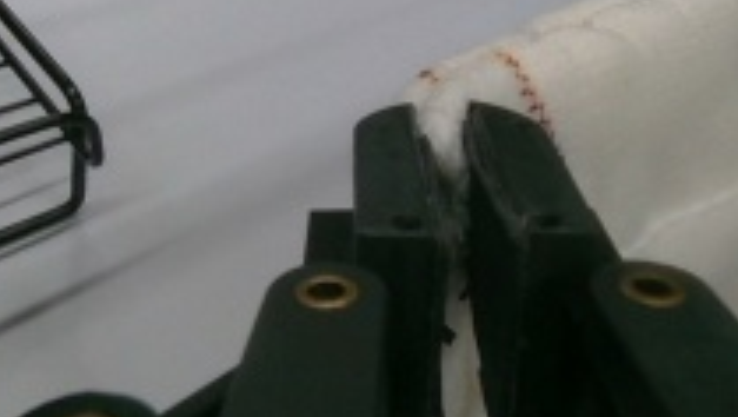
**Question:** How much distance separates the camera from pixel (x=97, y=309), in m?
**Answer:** It's about 0.212 m away.

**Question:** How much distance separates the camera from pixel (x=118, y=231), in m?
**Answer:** It's about 0.231 m away.

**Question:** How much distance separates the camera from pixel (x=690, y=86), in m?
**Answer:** It's about 0.146 m away.

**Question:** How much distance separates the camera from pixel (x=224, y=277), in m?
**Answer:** It's about 0.229 m away.

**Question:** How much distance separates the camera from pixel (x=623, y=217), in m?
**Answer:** It's about 0.143 m away.

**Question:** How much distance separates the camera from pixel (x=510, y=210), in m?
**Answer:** It's about 0.082 m away.

